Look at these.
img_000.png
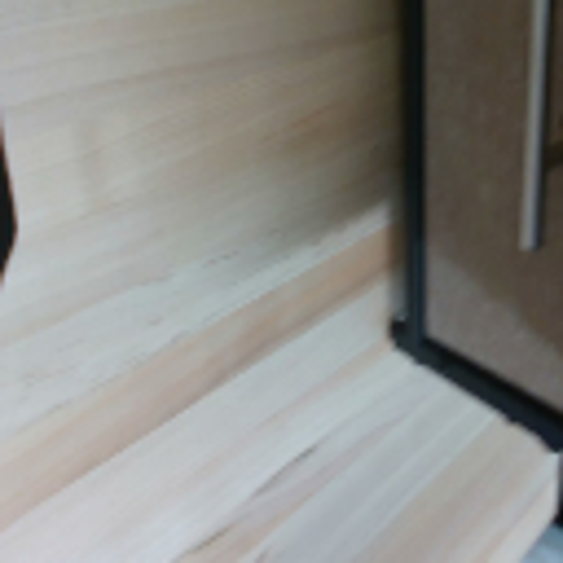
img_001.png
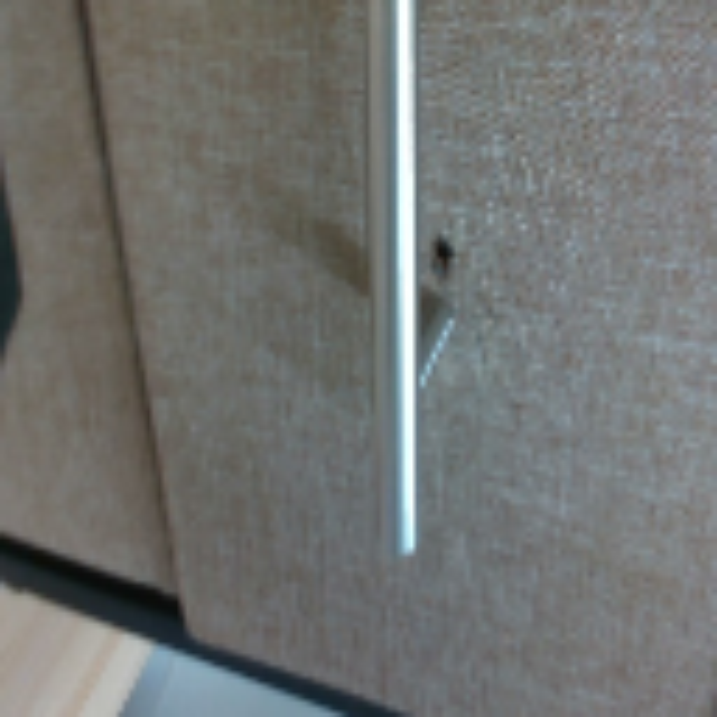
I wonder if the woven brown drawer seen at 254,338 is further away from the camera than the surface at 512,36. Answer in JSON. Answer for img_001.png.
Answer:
{"value": true}
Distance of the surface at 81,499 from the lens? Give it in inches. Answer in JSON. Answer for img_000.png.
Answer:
{"value_in": 13}
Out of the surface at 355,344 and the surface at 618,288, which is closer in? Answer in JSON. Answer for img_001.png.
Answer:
{"value": "surface at 618,288"}
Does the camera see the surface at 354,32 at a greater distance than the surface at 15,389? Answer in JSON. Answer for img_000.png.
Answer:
{"value": true}
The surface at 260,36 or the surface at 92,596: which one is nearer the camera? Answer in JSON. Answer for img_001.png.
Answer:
{"value": "surface at 260,36"}
